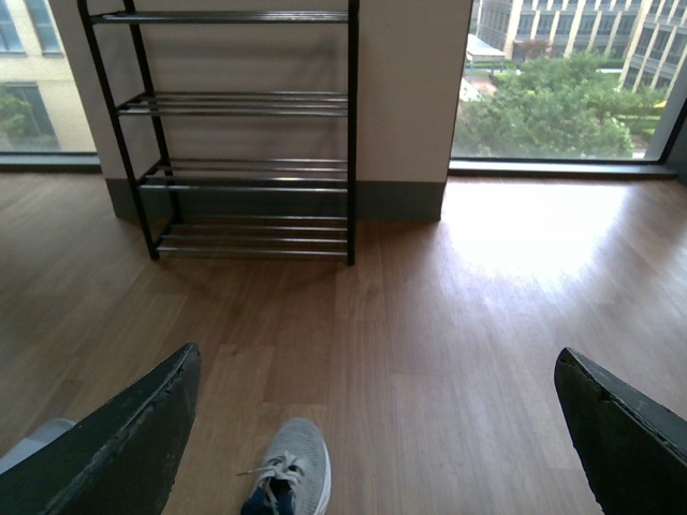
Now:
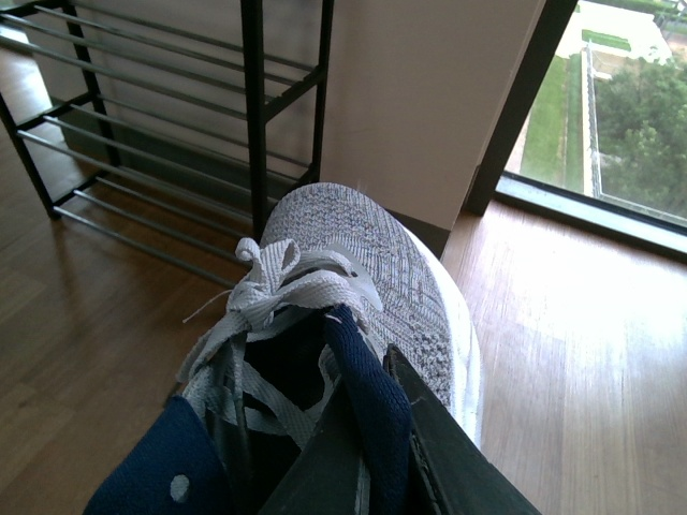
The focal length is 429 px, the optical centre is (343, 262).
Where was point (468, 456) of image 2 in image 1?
on the gripper
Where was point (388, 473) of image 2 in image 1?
on the gripper
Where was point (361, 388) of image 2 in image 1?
on the gripper
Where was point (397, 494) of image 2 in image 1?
on the gripper
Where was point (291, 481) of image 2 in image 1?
on the gripper
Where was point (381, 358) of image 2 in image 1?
on the gripper
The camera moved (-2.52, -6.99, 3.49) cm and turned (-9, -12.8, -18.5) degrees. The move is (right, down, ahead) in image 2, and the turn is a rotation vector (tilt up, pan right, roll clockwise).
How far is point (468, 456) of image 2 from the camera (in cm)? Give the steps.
In image 1: it moves with the camera, so can't triangulate
Depth ≈ 6.5 cm
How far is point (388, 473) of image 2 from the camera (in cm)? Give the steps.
In image 1: it moves with the camera, so can't triangulate
Depth ≈ 6.3 cm
